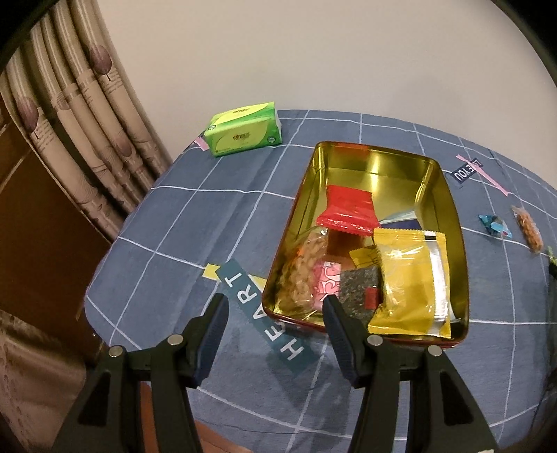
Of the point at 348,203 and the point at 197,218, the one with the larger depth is the point at 197,218.
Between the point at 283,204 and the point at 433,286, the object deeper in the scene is the point at 283,204.
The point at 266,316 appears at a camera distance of 19.8 cm.
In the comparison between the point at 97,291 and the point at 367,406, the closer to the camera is the point at 367,406.
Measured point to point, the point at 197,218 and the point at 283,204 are 12.6 cm apart.
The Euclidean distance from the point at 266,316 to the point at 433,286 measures 15.1 cm.
